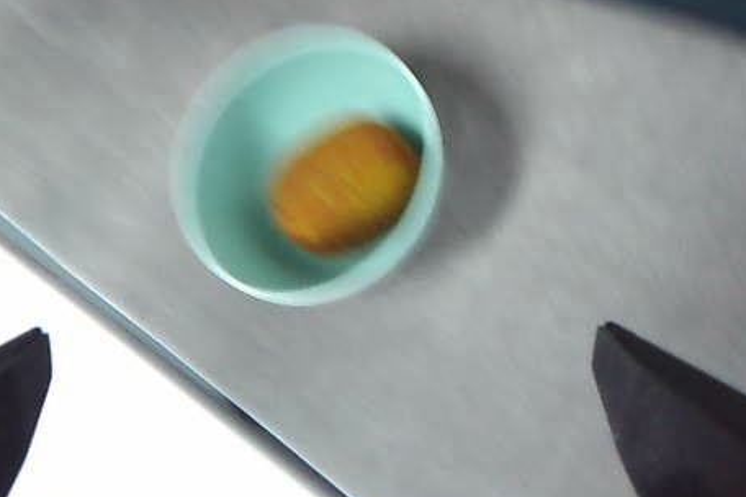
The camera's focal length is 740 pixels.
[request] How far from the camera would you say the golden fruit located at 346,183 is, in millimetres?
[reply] That's 311 millimetres.
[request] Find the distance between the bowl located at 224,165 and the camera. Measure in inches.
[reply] About 13.6 inches.
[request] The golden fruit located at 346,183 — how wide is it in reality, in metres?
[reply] I'd say 0.067 metres.
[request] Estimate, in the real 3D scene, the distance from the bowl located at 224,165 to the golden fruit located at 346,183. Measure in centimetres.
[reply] I get 6.7 centimetres.
